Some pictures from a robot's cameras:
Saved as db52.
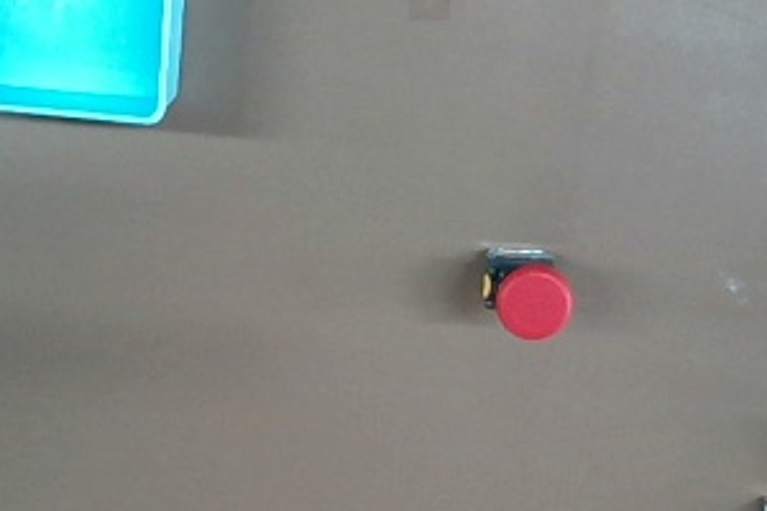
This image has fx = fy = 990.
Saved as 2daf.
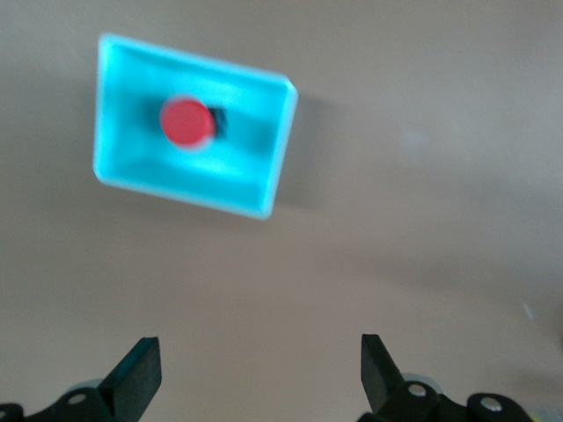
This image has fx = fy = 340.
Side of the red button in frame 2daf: left.
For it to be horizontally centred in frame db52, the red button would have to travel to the left.
